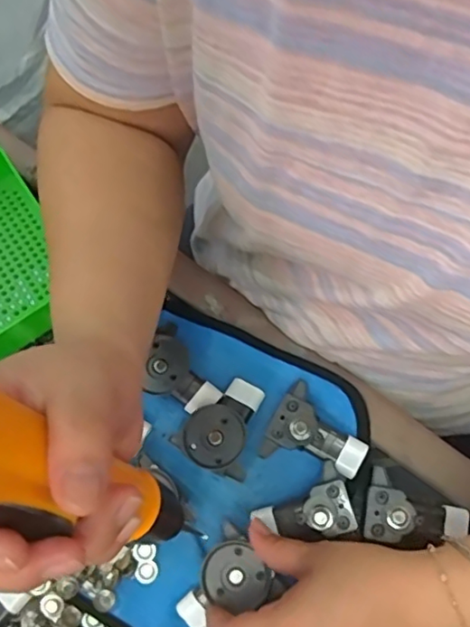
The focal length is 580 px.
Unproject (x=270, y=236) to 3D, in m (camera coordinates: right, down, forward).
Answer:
(0.019, -0.041, 0.316)

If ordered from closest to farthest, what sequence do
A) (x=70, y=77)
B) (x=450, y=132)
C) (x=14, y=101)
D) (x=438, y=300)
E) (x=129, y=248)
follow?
(x=450, y=132) → (x=438, y=300) → (x=129, y=248) → (x=70, y=77) → (x=14, y=101)

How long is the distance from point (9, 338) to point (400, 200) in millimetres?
285

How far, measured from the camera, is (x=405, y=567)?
11.13 inches

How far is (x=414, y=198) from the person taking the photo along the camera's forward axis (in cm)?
25.4

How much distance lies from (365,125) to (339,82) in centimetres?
2.0

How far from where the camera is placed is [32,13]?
82.7 cm

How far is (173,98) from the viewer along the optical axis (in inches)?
13.40

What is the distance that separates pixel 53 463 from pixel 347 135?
17.8cm

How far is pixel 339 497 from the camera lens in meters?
0.356

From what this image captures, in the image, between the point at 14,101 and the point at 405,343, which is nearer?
the point at 405,343

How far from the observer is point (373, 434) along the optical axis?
38.6 cm

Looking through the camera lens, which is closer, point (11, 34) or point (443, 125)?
point (443, 125)

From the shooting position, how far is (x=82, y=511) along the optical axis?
0.565ft

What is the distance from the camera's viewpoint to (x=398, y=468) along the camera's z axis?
1.241 ft

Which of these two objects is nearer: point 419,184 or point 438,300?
point 419,184

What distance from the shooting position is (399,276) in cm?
28.8

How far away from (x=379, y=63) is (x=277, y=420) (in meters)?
0.222

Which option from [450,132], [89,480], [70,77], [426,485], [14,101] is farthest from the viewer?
[14,101]

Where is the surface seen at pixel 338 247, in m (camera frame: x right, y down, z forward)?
(0.053, -0.033, 0.297)

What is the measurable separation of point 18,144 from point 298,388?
12.46 inches

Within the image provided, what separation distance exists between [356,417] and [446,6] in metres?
0.250

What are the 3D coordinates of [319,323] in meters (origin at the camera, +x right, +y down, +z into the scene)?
(0.056, 0.007, 0.380)
